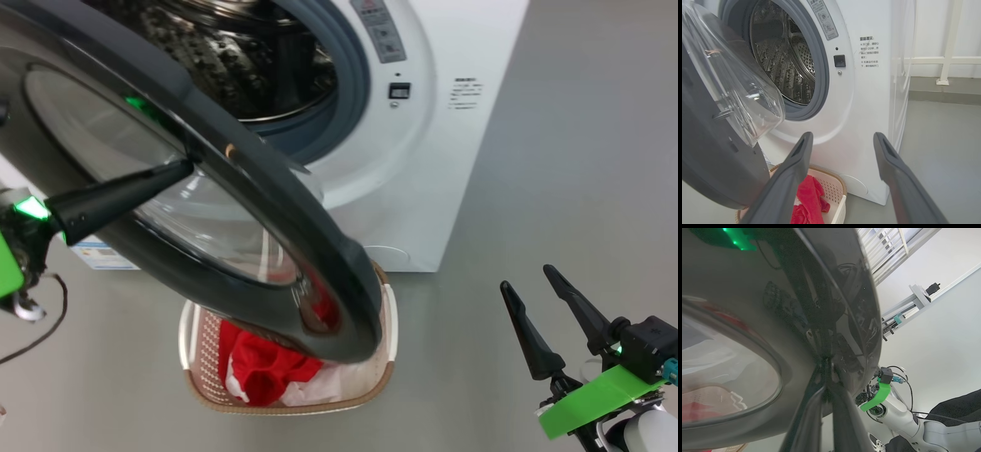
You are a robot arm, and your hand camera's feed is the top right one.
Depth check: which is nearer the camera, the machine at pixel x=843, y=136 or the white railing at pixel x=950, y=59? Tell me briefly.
The machine, it seems.
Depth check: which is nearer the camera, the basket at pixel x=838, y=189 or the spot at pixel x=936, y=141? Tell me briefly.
The basket at pixel x=838, y=189, it seems.
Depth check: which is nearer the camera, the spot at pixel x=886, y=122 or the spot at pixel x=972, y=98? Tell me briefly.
The spot at pixel x=886, y=122, it seems.
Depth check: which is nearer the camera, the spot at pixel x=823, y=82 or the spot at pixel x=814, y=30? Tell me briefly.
The spot at pixel x=814, y=30, it seems.
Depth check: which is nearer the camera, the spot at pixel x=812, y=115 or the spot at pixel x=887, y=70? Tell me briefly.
The spot at pixel x=887, y=70, it seems.
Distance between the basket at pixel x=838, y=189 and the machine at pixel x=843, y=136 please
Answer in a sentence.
My estimate is 0.171 m.
